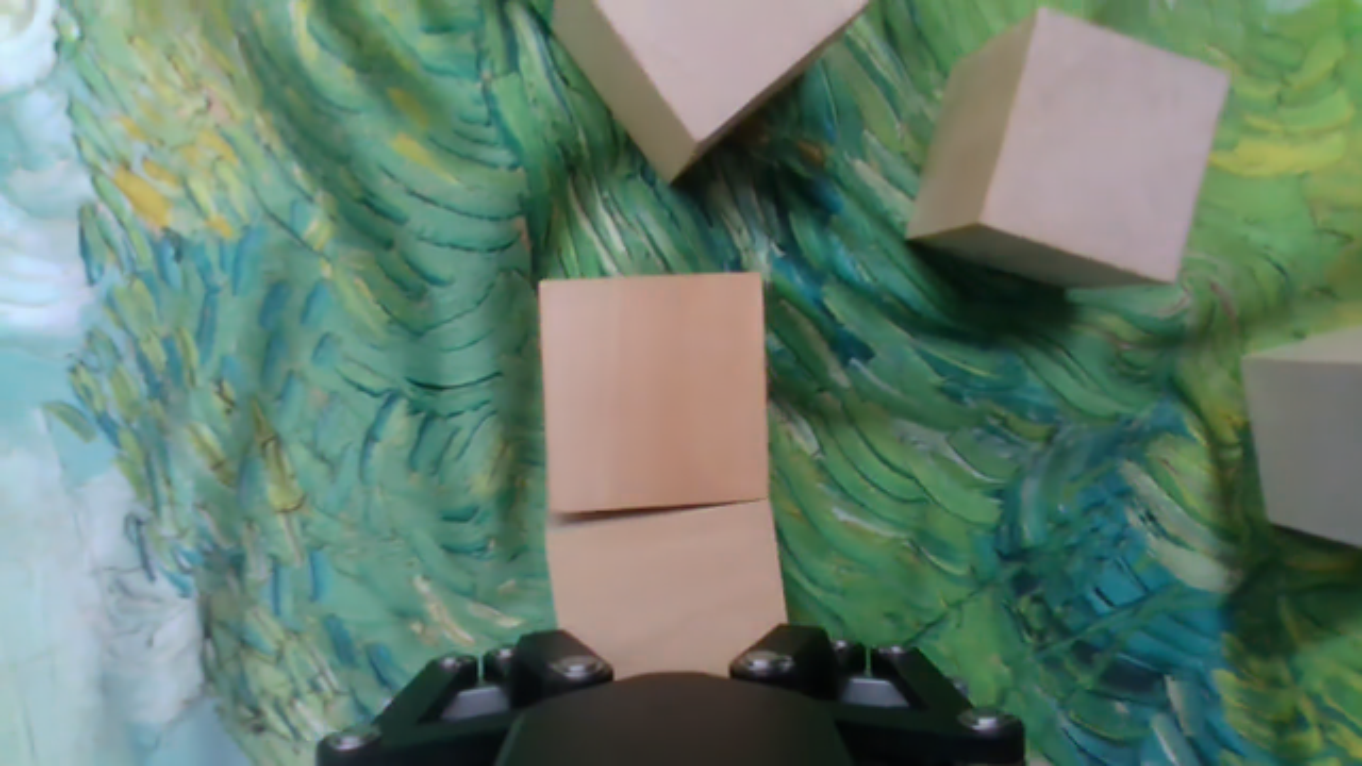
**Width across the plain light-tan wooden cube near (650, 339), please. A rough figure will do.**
0.06 meters

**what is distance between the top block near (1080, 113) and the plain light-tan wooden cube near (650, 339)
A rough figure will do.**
0.13 meters

